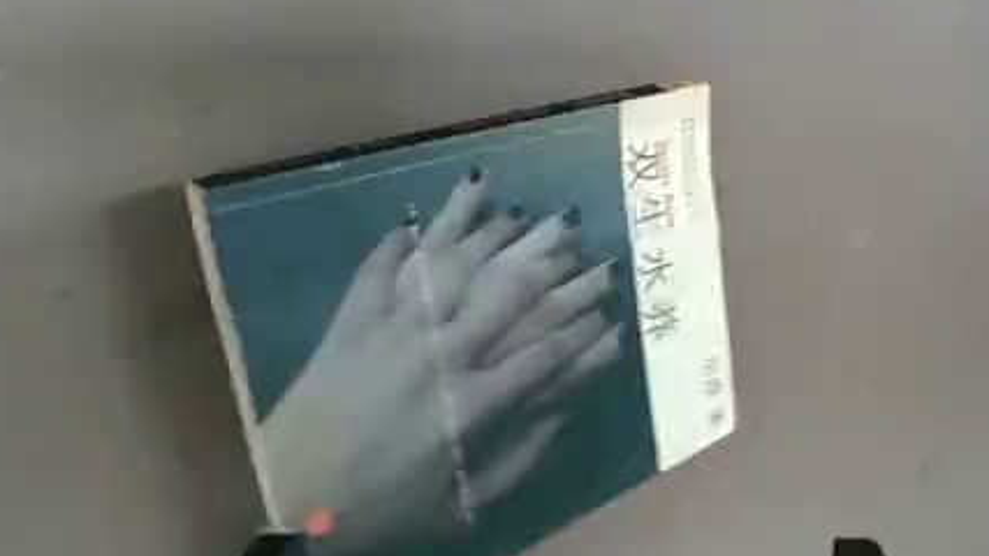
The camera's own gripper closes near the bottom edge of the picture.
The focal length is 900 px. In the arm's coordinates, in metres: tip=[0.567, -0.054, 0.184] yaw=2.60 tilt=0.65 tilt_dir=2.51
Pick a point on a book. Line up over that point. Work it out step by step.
Book: pixel (459, 364)
Going straight down, the gripper lands at: (302, 352)
Offset right in the image ≈ 0.056 m
Offset up in the image ≈ -0.016 m
Image right, in the arm's axes = (cos(yaw), sin(yaw)) = (cos(2.60), sin(2.60)) = (-0.857, 0.516)
Image up, in the arm's axes = (-sin(yaw), cos(yaw)) = (-0.516, -0.857)
Move = offset right × image right + offset up × image up = 0.056 × (-0.857, 0.516) + (-0.016) × (-0.516, -0.857) = (-0.040, 0.043) m
New position = tip + move = (0.567, -0.054) + (-0.040, 0.043) = (0.527, -0.011) m
Distance to move = √((-0.040)² + 0.043²) = 0.059 m
Lined up to begin with (within 0.02 m)? 0.059 ≥ 0.02, so no
